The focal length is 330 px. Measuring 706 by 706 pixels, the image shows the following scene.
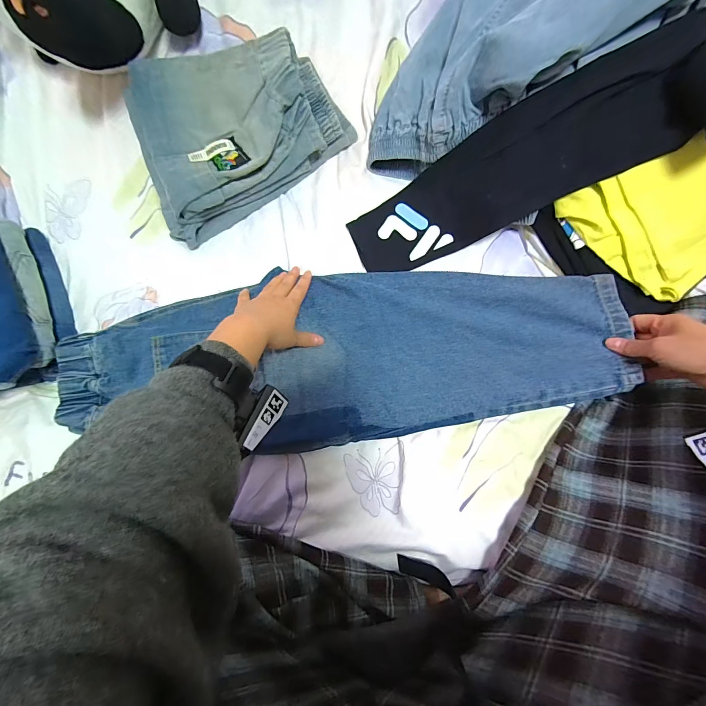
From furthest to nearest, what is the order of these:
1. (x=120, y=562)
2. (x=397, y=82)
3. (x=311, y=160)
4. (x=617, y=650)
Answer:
(x=311, y=160)
(x=397, y=82)
(x=617, y=650)
(x=120, y=562)

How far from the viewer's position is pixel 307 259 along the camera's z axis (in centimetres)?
48.2

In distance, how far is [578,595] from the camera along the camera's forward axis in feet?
1.004

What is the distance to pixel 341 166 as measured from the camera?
487 millimetres

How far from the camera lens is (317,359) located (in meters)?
0.448

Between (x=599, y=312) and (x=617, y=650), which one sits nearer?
(x=617, y=650)

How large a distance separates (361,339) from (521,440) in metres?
0.245

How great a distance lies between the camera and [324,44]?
524 mm

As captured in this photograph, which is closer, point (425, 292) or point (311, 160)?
point (425, 292)

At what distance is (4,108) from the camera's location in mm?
502

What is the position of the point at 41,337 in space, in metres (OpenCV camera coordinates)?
(-0.390, -0.019, 0.417)

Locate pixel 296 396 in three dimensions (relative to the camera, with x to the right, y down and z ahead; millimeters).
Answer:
(-72, 56, 429)

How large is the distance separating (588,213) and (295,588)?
0.550 metres

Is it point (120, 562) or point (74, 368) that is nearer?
point (120, 562)

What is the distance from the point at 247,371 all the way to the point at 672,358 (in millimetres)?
424

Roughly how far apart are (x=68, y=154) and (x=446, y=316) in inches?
23.70

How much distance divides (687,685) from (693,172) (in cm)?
50.7

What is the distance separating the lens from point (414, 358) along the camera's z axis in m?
0.437

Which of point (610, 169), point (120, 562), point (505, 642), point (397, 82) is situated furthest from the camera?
point (397, 82)

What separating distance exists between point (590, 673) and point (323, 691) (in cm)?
24.7

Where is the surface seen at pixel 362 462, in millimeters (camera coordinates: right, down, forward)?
(12, 143, 436)

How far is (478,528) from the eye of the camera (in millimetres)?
412

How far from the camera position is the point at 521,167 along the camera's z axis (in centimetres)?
39.9
